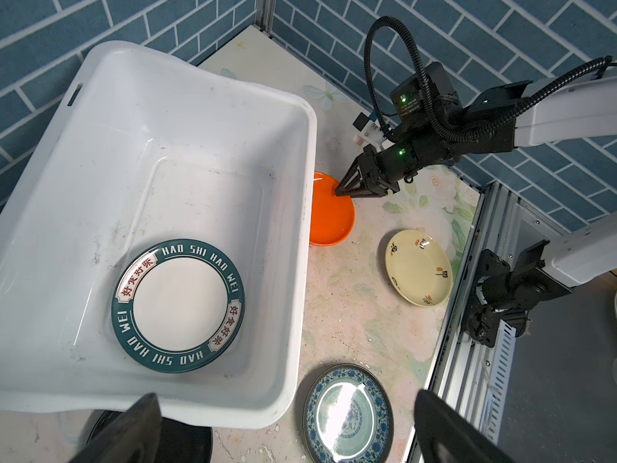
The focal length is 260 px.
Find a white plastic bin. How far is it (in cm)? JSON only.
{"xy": [176, 151], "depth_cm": 47.7}
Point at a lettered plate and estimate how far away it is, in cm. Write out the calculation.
Position in the image: (178, 298)
Edge pixels: (121, 277), (236, 334)
Apparent size = √((236 − 121)² + (334 − 277)²) = 128 px
Actual size ≈ 18.0 cm
Distance from the camera = focal length × actual size ÷ apparent size = 260 × 18.0 ÷ 128 = 36.6 cm
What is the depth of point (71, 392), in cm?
23.7
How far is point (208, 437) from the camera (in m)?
0.35
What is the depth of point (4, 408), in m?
0.21
